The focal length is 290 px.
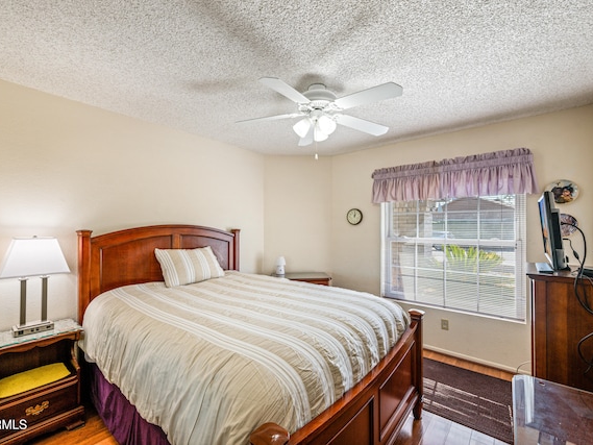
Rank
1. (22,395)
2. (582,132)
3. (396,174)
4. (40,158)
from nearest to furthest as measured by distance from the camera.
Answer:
(22,395)
(40,158)
(582,132)
(396,174)

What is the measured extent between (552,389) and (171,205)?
324 cm

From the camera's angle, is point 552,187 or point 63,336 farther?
point 552,187

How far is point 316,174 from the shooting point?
4.40 meters

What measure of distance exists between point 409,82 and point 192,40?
1578 mm

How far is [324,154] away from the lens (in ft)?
14.3

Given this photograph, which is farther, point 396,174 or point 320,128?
point 396,174

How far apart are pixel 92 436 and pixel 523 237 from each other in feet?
13.3

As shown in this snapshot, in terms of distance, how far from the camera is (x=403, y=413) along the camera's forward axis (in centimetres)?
194

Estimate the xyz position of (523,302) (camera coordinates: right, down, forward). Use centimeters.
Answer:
(227, 80, 296)

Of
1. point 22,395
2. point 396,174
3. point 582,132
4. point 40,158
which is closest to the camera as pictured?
point 22,395

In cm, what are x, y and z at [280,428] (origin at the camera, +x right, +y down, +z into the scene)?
(-5, 66, 91)

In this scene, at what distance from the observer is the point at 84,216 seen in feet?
8.06

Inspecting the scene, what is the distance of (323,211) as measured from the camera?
14.4 feet

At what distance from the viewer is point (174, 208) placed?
3170mm

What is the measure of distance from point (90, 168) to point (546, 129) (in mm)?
4271

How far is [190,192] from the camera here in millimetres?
3331

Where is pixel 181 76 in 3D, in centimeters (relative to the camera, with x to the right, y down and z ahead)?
(-85, -107, 207)

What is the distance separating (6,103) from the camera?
2.07m

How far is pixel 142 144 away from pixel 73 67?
1.00 m

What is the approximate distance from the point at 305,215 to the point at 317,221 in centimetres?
20

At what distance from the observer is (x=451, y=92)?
2.38 metres

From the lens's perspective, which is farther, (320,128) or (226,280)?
(226,280)
